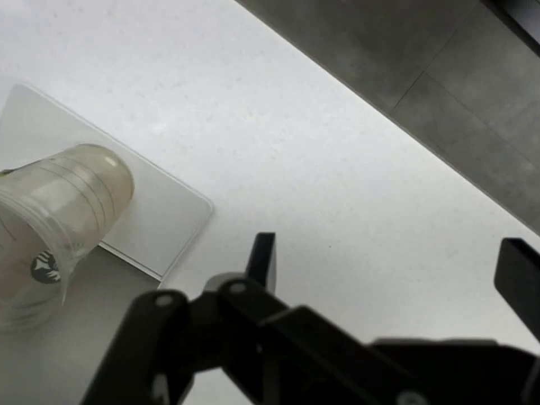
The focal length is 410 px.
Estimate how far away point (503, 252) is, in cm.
15.7
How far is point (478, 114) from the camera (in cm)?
122.0
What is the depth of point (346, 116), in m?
0.350
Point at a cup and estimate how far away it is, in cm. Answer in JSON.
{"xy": [77, 196], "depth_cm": 26.5}
